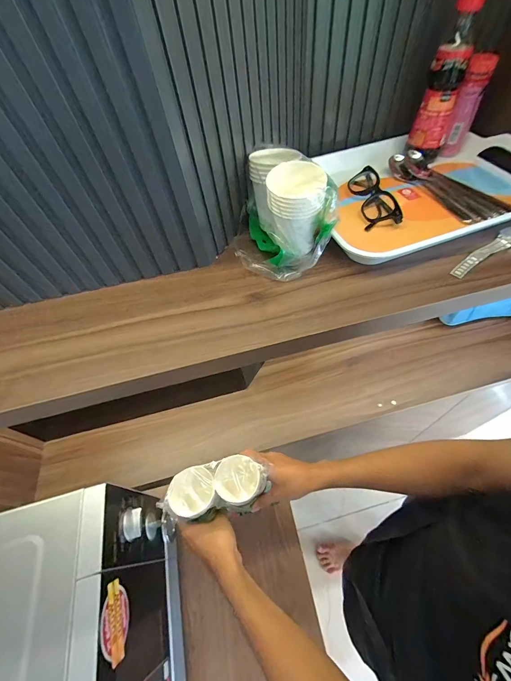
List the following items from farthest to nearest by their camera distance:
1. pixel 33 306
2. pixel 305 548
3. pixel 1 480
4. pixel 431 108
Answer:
pixel 305 548
pixel 1 480
pixel 431 108
pixel 33 306

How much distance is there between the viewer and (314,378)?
2.480 ft

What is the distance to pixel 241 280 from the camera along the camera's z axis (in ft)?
1.27

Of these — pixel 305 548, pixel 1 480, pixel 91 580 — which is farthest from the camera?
pixel 305 548

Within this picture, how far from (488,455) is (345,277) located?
0.955 ft

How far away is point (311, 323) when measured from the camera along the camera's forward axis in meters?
0.34

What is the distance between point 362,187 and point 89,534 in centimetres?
63.4

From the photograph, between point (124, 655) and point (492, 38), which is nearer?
point (124, 655)

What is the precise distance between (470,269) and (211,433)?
0.61m

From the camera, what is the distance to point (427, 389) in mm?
711

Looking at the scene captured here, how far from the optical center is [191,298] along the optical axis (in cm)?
37.7

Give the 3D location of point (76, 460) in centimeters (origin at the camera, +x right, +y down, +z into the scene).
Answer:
(-40.9, 27.3, 68.6)

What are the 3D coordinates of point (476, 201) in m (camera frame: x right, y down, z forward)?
(0.344, -0.218, 0.422)

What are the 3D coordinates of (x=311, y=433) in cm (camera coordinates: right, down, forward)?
(13.7, 22.1, 68.2)

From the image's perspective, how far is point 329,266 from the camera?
0.39m

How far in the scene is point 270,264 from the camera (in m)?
0.39

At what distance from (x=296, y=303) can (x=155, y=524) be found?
16.81 inches

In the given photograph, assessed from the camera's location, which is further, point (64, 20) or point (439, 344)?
point (439, 344)

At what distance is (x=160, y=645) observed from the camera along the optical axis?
413 mm

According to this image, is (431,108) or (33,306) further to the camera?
(431,108)

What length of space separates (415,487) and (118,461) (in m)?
0.61

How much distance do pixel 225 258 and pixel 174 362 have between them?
17.5cm

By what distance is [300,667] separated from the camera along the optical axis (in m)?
0.33
